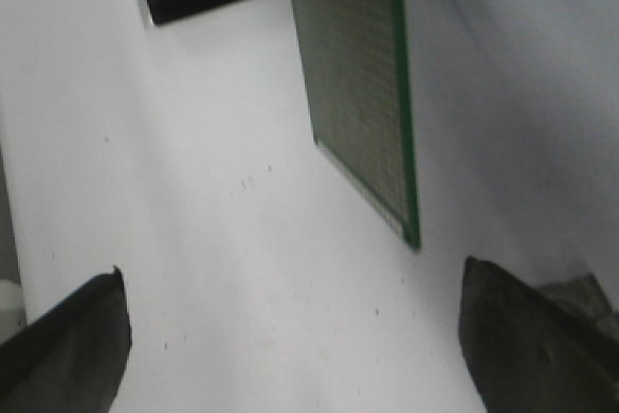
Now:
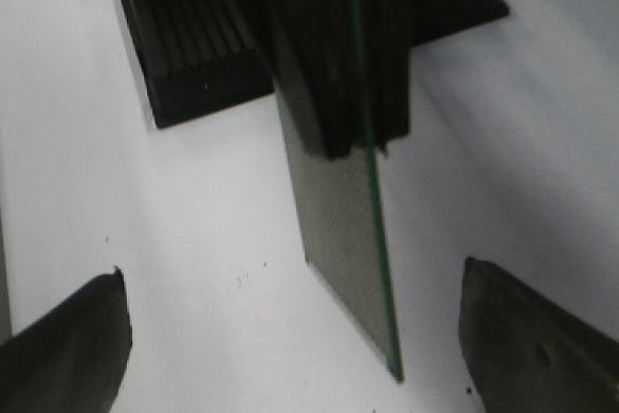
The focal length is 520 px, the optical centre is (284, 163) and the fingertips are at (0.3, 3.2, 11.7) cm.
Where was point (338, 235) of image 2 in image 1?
[353, 97]
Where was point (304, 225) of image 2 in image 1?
[312, 96]
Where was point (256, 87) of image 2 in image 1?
out of view
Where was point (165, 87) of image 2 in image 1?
out of view
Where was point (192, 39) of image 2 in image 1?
out of view
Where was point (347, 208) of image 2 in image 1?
[365, 58]
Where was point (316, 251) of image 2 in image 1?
[326, 125]
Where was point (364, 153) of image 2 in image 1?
out of view
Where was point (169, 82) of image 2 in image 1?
out of view
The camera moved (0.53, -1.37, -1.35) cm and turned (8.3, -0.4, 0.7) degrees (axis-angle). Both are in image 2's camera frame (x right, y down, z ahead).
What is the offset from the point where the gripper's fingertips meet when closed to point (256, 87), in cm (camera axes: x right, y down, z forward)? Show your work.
Same point in image 1: out of view, so can't triangulate
Depth ≈ 35.6 cm
Right of the camera = (x - centre x) * depth / focal length = (256 - 284) * 35.6 / 520 = -1.9 cm
Down from the camera = (y - centre y) * depth / focal length = (87 - 163) * 35.6 / 520 = -5.2 cm
Offset = (right, down, depth) - fingertips = (-1.9, -5.2, 35.6) - (0.3, 3.2, 11.7) = (-2.2, -8.4, 23.9) cm
Between the fingers? no
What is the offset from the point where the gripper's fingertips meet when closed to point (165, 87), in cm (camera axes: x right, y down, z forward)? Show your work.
Same point in image 1: out of view, so can't triangulate
Depth ≈ 33.3 cm
Right of the camera = (x - centre x) * depth / focal length = (165 - 284) * 33.3 / 520 = -7.6 cm
Down from the camera = (y - centre y) * depth / focal length = (87 - 163) * 33.3 / 520 = -4.9 cm
Offset = (right, down, depth) - fingertips = (-7.6, -4.9, 33.3) - (0.3, 3.2, 11.7) = (-7.9, -8.1, 21.6) cm
Between the fingers? no
